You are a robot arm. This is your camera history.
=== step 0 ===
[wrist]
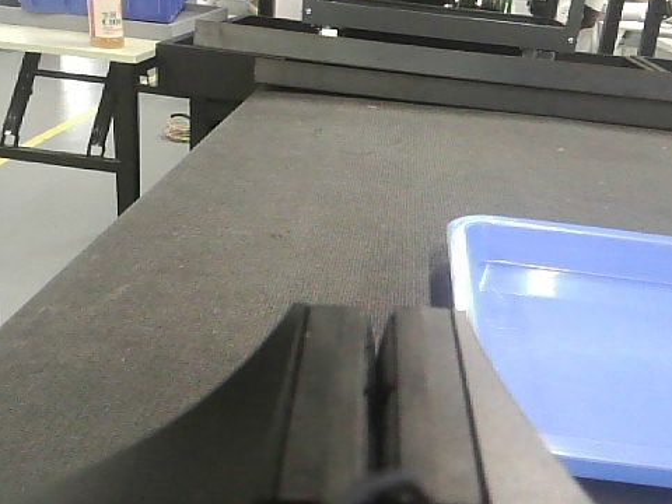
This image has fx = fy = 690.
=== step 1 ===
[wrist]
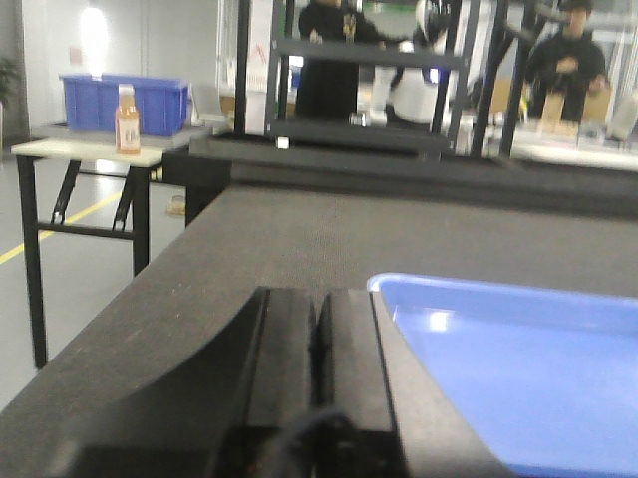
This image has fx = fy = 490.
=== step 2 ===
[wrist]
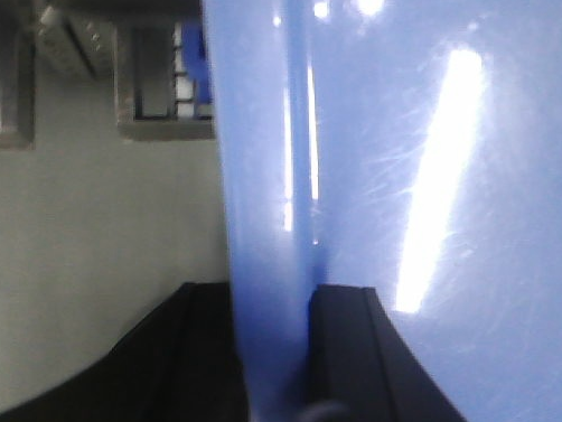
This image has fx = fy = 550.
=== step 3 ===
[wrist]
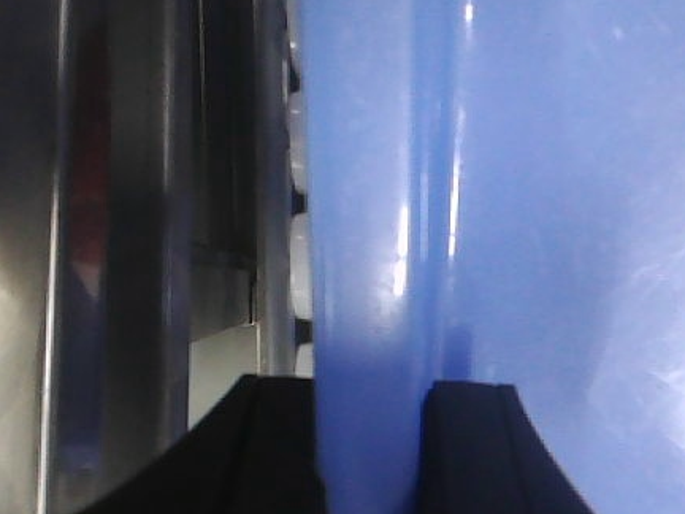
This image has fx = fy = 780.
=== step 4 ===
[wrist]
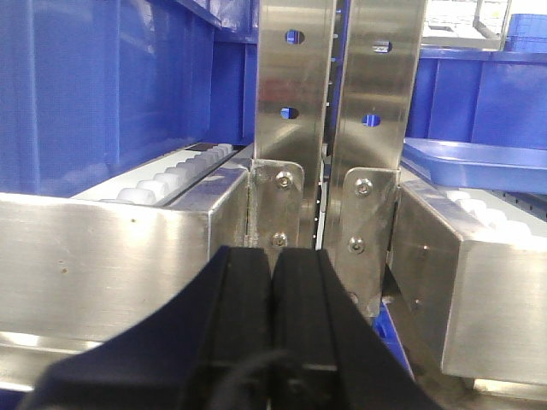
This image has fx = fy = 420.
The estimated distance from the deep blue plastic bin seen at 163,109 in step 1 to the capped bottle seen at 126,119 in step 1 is 7.7 inches.
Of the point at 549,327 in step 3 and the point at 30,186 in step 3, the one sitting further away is the point at 30,186 in step 3.
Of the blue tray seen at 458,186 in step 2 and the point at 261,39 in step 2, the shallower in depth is the point at 261,39 in step 2.
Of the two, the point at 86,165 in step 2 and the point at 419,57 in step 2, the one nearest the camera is the point at 419,57 in step 2.
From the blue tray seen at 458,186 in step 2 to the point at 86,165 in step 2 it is 34.4 inches.
